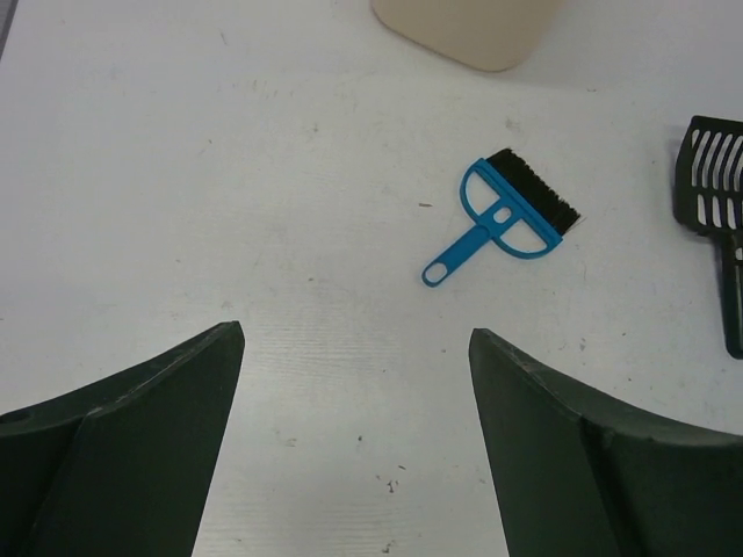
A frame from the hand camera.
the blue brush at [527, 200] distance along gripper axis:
24.7 cm
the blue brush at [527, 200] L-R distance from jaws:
right by 14.8 cm
